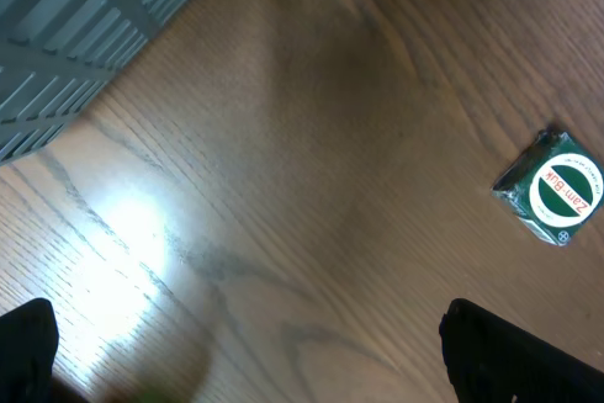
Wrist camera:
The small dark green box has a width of 6.7 cm.
